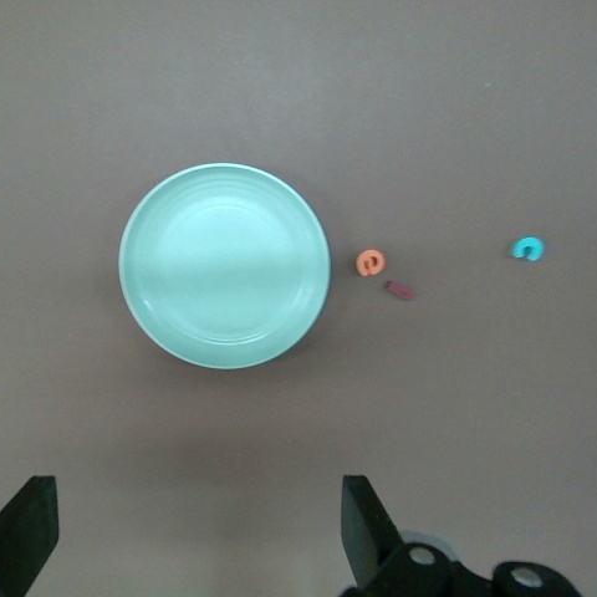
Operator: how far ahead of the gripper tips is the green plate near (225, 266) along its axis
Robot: 12.5in
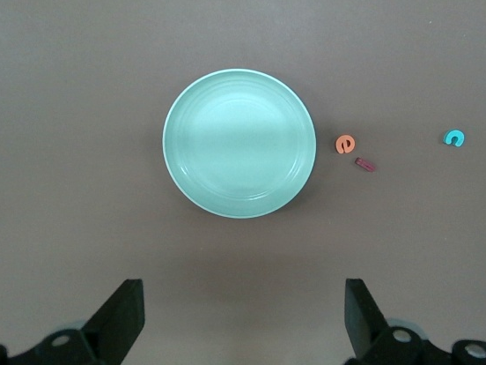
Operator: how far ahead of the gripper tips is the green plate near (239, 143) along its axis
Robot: 11.9in
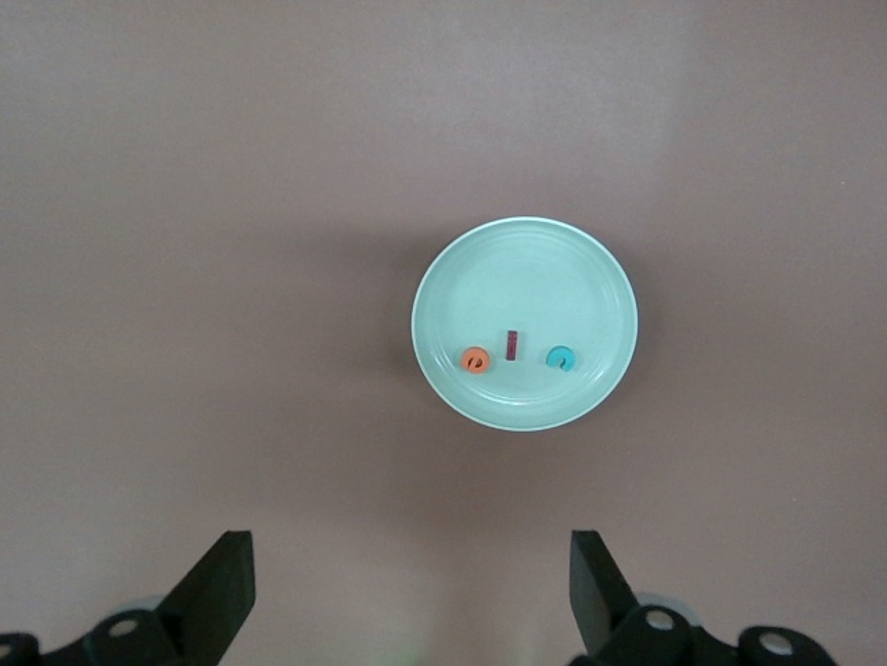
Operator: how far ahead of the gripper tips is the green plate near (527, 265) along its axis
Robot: 12.7in
